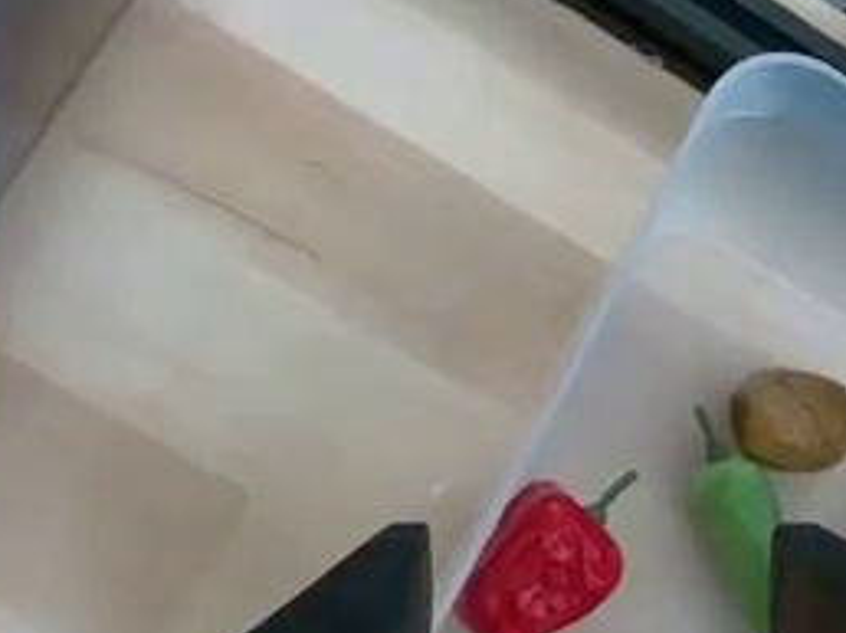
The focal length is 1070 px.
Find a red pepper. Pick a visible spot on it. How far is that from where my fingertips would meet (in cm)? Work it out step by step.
Where the fingertips would meet: at (630, 577), depth ≈ 10.9 cm
Red pepper: at (549, 569), depth ≈ 21.6 cm
Forward = object depth - fingertip depth = 21.6 - 10.9 = 10.7 cm
Right of the fingertips ≈ -0.6 cm
Down from the fingertips ≈ 1.7 cm
Total distance = √(forward² + right² + down²) = √(10.7² + (-0.6)² + 1.7²) = 10.9 cm
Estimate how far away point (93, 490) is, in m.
0.221
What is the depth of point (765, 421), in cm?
24.0
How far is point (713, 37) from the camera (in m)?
0.254
